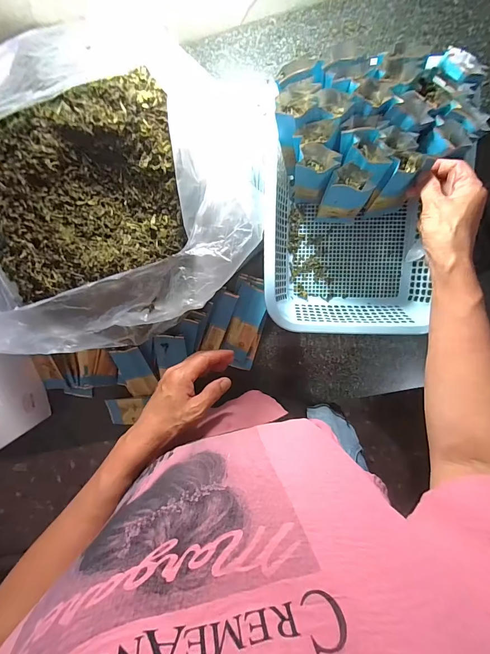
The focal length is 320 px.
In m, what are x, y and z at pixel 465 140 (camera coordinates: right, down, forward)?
(0.256, -0.217, 0.375)

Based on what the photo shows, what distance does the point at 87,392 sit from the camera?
23.57 inches

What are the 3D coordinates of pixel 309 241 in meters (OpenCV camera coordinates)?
(0.103, -0.137, 0.516)

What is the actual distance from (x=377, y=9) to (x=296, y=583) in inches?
26.89

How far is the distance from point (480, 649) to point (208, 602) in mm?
138

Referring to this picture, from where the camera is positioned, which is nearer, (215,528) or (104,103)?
(215,528)

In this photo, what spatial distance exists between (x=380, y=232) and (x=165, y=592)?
1.687 ft

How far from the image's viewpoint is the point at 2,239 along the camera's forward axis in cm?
40.1

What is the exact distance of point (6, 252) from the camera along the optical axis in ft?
1.33

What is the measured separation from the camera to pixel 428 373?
14.48 inches

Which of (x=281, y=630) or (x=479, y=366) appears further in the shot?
(x=479, y=366)

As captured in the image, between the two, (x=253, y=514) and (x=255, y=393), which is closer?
(x=253, y=514)

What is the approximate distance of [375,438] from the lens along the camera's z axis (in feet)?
4.39

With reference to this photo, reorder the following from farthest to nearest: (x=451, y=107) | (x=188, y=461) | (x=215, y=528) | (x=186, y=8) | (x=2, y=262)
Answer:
(x=186, y=8), (x=2, y=262), (x=451, y=107), (x=188, y=461), (x=215, y=528)

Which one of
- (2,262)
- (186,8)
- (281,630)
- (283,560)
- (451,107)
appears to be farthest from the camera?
(186,8)

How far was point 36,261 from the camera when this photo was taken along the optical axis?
410 mm

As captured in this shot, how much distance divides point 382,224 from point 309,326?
0.688ft

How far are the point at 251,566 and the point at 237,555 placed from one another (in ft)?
0.04

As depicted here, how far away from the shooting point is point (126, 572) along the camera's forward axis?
0.671 ft

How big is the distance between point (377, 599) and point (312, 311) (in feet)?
1.22

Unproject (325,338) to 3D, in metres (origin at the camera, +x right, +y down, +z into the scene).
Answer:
(0.136, 0.019, 0.544)

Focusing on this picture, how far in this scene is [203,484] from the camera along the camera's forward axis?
0.915 feet

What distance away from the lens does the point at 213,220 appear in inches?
14.63
